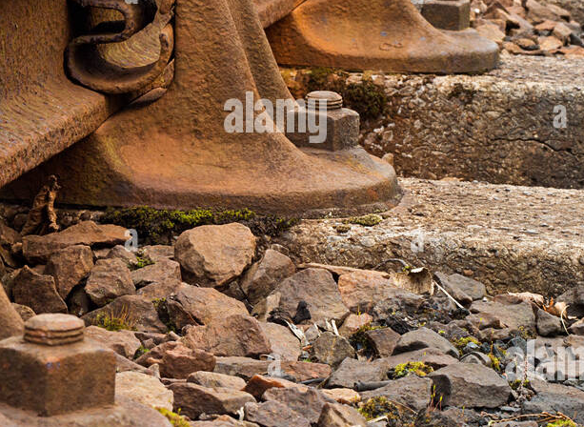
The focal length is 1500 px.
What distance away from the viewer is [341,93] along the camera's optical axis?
3.89 metres

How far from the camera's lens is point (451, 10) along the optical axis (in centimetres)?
423

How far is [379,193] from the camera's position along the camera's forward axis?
3.09 m

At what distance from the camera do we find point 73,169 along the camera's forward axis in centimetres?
298

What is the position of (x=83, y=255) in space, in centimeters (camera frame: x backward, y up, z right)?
(-273, -8, -38)

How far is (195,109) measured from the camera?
302cm

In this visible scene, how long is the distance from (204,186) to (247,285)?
259 mm

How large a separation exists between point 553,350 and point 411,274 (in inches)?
15.0

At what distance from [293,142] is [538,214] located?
0.54 metres

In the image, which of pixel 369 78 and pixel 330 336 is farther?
pixel 369 78

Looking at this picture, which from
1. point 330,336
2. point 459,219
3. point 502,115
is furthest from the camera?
point 502,115

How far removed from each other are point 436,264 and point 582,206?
44cm

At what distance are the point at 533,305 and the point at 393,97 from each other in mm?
1190

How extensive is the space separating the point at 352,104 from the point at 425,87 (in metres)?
0.20

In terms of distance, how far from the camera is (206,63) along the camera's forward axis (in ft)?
9.82

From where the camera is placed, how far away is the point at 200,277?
2.78 meters

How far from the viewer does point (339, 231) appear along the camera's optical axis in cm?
295

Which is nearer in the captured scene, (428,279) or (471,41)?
(428,279)

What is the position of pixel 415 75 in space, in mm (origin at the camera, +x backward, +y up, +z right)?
(-3875, 356, 321)

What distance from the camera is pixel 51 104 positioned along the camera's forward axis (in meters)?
2.76

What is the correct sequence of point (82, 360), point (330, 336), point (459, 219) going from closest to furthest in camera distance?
point (82, 360) < point (330, 336) < point (459, 219)

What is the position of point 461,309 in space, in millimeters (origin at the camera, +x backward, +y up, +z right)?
(-2724, -173, 307)

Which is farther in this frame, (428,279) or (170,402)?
(428,279)
